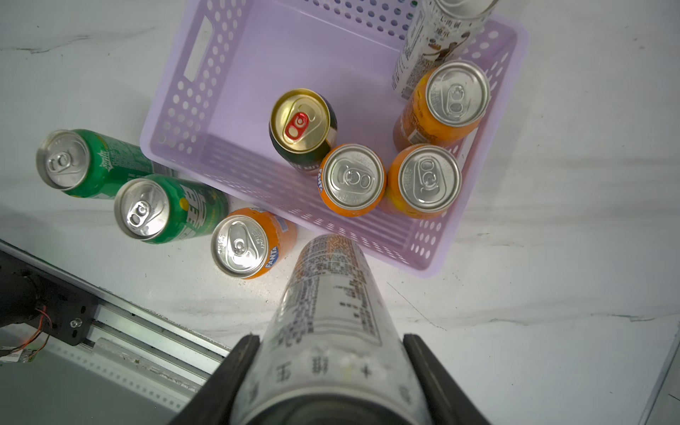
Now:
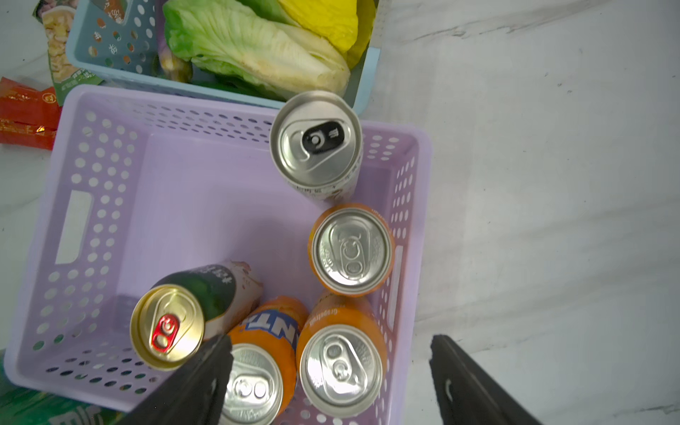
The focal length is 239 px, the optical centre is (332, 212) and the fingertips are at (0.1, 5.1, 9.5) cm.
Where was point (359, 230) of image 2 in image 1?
[466, 81]
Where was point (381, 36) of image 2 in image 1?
out of view
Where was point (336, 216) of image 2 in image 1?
[451, 66]
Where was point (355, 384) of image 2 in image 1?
[436, 193]
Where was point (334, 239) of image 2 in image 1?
[444, 83]
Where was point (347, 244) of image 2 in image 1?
[455, 89]
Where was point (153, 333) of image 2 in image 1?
[287, 125]
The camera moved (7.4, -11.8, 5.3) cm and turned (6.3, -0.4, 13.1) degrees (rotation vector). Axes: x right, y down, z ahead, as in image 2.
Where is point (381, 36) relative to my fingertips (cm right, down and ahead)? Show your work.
Same point in image 1: out of view, so can't triangulate
Estimated depth ≈ 20.7 cm
Right of the camera ≈ 4.3 cm
Down from the camera ≈ -14.3 cm
Offset = (right, down, depth) − fingertips = (4.3, -14.3, 20.7) − (0.1, 5.1, 9.5) = (4.2, -19.4, 11.2) cm
Between the fingers? no
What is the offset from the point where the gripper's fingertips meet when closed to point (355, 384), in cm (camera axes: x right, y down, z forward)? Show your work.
Same point in image 1: (436, 193)
Lens distortion: small
With the camera's turn undone = (436, 193) rotated by (-6.3, 0.4, -13.1) degrees = (433, 196)
Shift in y = 196 − 384 = -188 px
Pixels from centre = 196 − 212 = -16 px
Depth = (focal length × move down − pixels from centre × move ahead) ÷ shift = (239 × (-11.8) − (-16) × 5.3) ÷ (-188) = (-2820.2 − (-84.8)) ÷ (-188) = -2735.4 ÷ (-188) = 14.6 cm
Right of the camera ≈ 1.4 cm
Down from the camera ≈ 9.8 cm
Offset = (right, down, depth) − fingertips = (1.4, 9.8, 14.6) − (0.1, 5.1, 9.5) = (1.3, 4.7, 5.1) cm
Between the fingers? no
